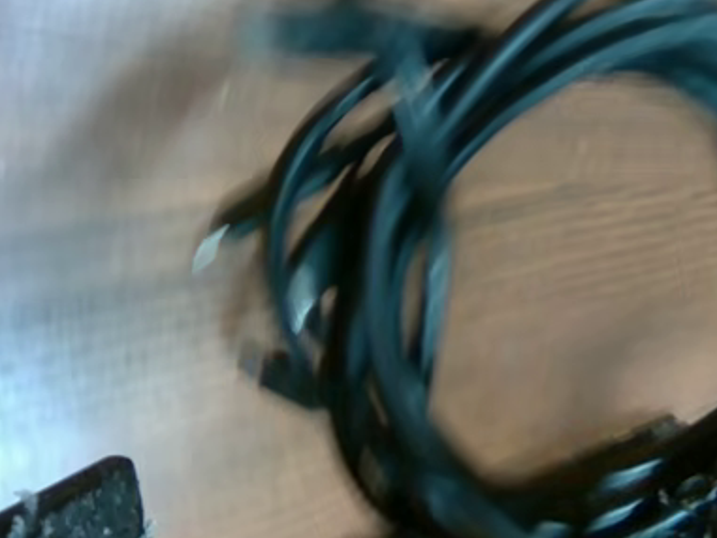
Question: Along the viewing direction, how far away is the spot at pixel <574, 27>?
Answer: 8.8 centimetres or so.

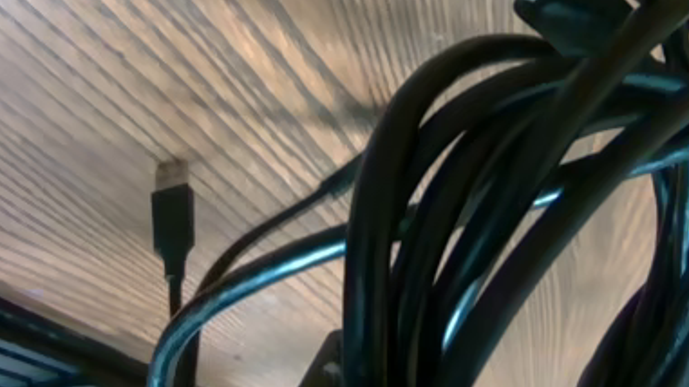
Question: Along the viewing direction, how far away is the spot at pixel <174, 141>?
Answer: 21.9 centimetres or so.

